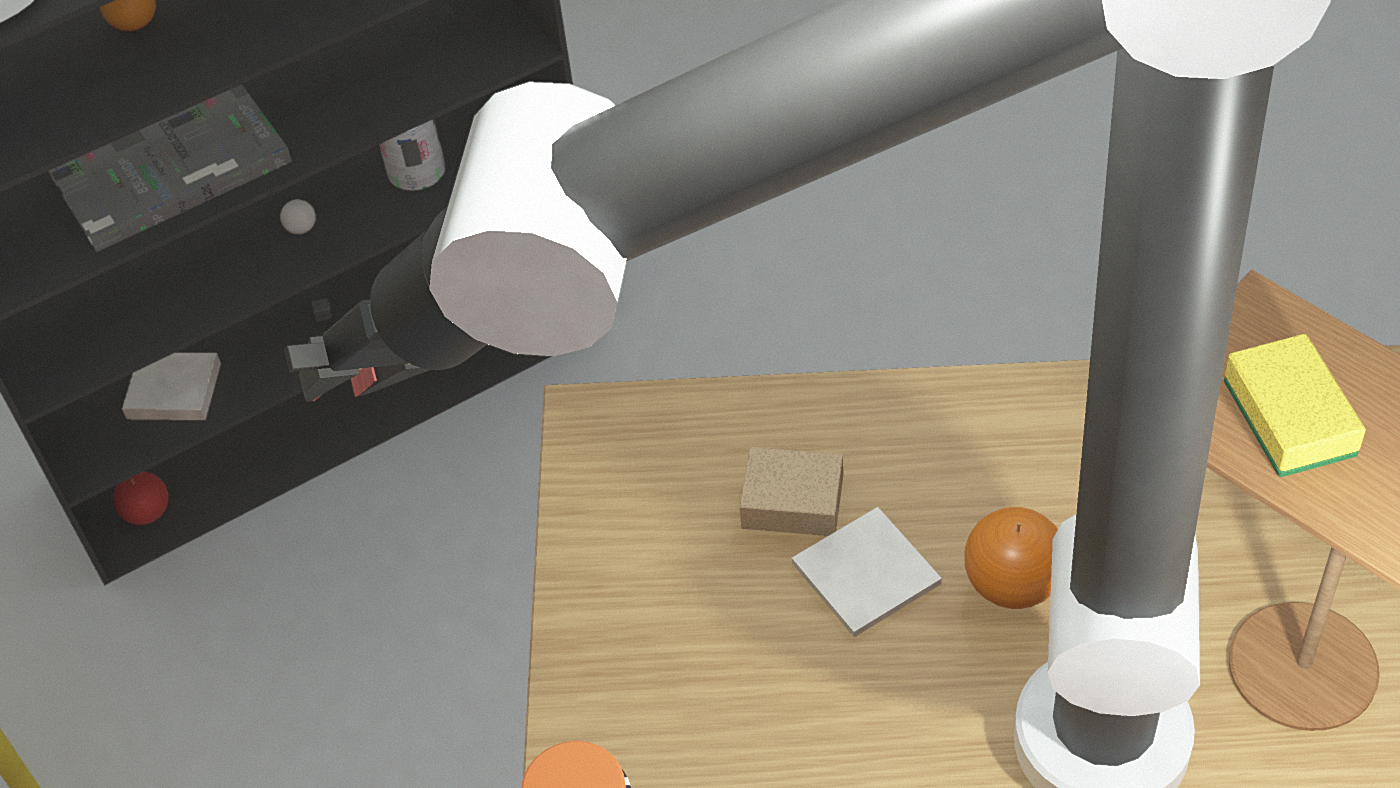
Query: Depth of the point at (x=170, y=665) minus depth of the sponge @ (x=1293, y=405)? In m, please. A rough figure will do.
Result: 1.2 meters
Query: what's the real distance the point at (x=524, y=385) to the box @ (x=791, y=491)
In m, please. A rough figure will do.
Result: 1.2 meters
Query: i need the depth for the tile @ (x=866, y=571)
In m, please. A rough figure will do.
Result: 1.7 meters
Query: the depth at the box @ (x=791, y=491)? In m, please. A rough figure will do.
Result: 1.7 meters
